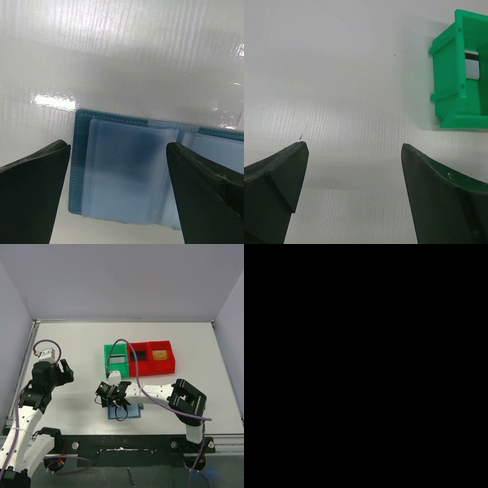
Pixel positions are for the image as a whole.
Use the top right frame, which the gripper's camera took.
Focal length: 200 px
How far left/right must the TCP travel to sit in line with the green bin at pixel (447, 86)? 14 cm right or so.
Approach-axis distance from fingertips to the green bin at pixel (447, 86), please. That'd be 17 cm.
